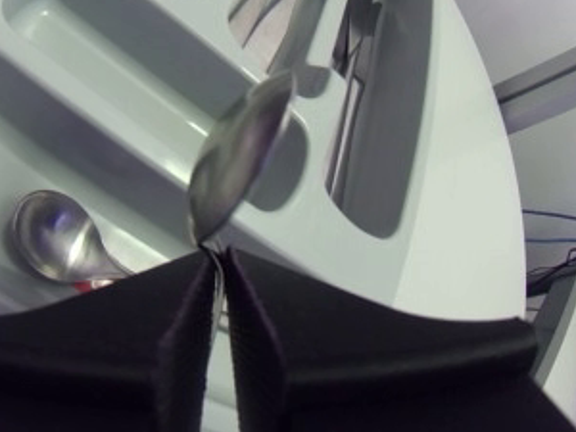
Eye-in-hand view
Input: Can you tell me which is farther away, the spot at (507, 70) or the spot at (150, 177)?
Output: Of the spot at (507, 70) and the spot at (150, 177), the one with the larger depth is the spot at (507, 70).
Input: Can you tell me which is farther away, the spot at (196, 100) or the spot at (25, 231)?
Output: Of the spot at (196, 100) and the spot at (25, 231), the one with the larger depth is the spot at (196, 100).
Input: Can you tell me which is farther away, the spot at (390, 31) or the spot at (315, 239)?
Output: Of the spot at (390, 31) and the spot at (315, 239), the one with the larger depth is the spot at (390, 31).
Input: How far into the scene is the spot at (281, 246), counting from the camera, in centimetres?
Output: Looking through the camera, the spot at (281, 246) is about 15.6 centimetres away.
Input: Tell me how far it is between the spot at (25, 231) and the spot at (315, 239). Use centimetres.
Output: The segment joining the spot at (25, 231) and the spot at (315, 239) has a length of 10.3 centimetres.
